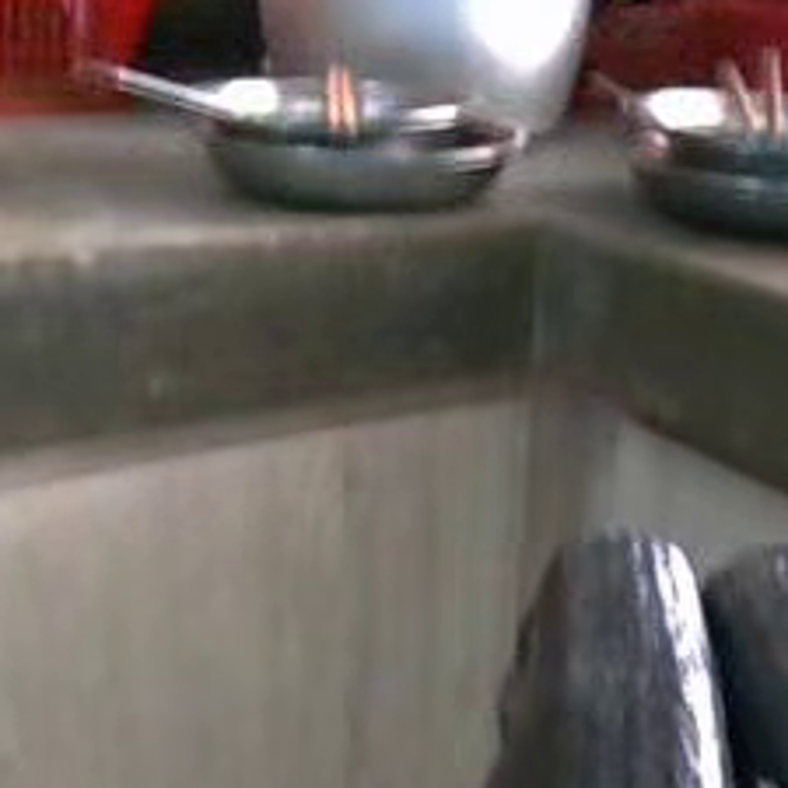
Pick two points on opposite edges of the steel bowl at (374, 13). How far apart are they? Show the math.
True size ≈ 19.7 cm
Opposite edges: (260, 3), (584, 33)
Apparent size = √((584 - 260)² + (33 - 3)²) = 325 px
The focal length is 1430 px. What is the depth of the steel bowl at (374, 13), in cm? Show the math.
Distance from the camera = focal length · true size / apparent size = 1430 · 19.7 / 325 = 86.7 cm
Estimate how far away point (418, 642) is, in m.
0.705
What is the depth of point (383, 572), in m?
0.677
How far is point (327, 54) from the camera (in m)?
0.846
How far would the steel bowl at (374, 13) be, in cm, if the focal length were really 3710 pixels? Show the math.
Distance from the camera = focal length · true size / apparent size = 3710 · 19.7 / 325 = 224.9 cm
